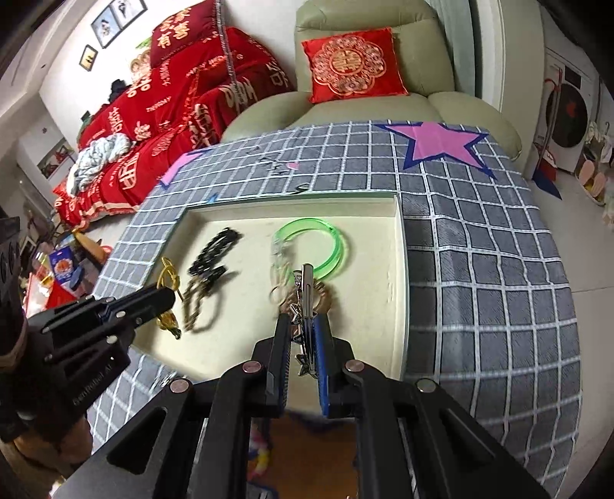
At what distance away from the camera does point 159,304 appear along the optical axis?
14.9 cm

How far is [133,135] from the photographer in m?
1.440

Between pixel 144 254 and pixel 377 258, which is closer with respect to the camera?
pixel 377 258

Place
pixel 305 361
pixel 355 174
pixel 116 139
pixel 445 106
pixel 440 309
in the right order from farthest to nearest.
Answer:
pixel 116 139
pixel 445 106
pixel 355 174
pixel 440 309
pixel 305 361

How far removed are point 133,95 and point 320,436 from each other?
2.350m

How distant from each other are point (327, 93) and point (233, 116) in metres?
0.409

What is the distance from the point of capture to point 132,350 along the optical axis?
0.244 metres

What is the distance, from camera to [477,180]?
259mm

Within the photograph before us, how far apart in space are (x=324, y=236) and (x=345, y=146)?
20.4 centimetres

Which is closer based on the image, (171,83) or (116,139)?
(171,83)

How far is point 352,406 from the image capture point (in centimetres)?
6.8

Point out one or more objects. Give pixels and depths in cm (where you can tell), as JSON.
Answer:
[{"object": "cream tray", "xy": [398, 268]}, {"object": "black beaded hair clip", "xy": [215, 249], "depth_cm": 28.3}, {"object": "rope hair tie", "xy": [198, 307]}, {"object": "grey checked cloth", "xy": [480, 268], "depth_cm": 19.3}, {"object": "yellow cord hair tie", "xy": [169, 278]}, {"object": "green bangle", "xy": [330, 246]}]

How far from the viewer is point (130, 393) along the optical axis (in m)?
0.209

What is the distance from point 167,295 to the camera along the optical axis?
6.18 inches

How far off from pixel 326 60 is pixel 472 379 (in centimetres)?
112.0

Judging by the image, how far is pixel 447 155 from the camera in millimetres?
301

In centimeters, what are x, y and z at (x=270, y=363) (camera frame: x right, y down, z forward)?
(-1.2, 3.9, 8.4)

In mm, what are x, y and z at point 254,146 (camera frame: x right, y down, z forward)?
(-98, -245, 452)
